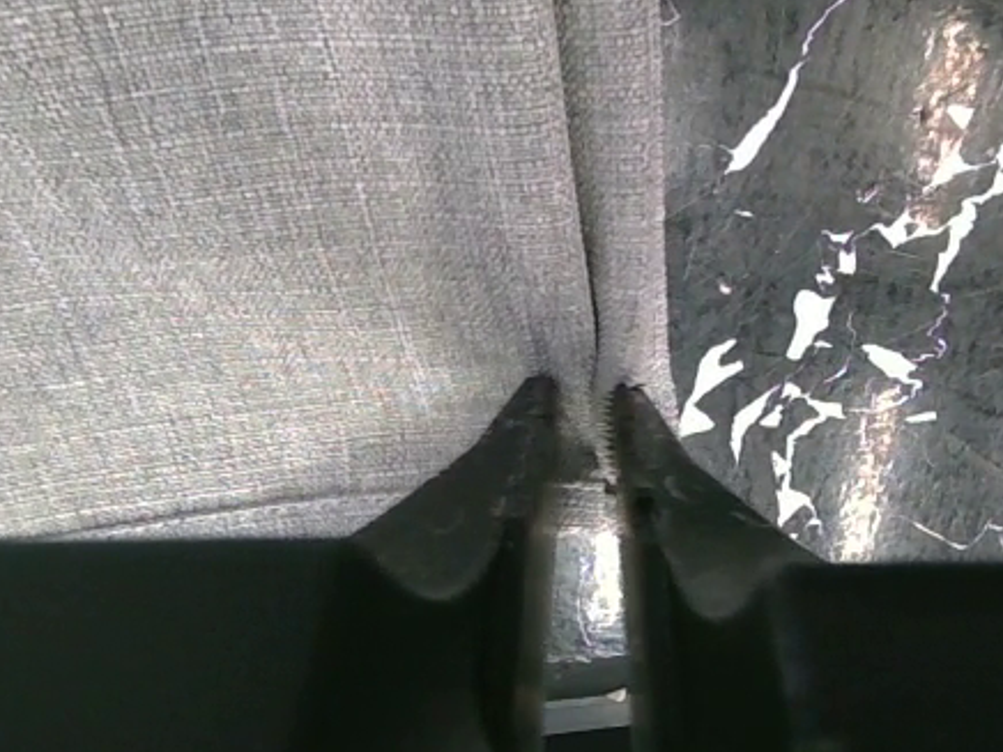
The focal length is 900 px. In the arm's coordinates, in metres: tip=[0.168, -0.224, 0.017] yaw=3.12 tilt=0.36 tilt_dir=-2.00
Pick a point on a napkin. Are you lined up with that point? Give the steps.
Napkin: pixel (208, 123)
Spot straight below the gripper: (585, 388)
Offset right in the image ≈ -0.051 m
Offset up in the image ≈ 0.050 m
Image right, in the arm's axes = (cos(yaw), sin(yaw)) = (cos(3.12), sin(3.12)) = (-1.000, 0.022)
Image up, in the arm's axes = (-sin(yaw), cos(yaw)) = (-0.022, -1.000)
Move = offset right × image right + offset up × image up = -0.051 × (-1.000, 0.022) + 0.050 × (-0.022, -1.000) = (0.050, -0.051) m
Goal = tip + move = (0.168, -0.224) + (0.050, -0.051) = (0.218, -0.275) m
Distance to move = √(0.050² + (-0.051)²) = 0.071 m
Lined up (within 0.02 m)? 0.071 ≥ 0.02, so no
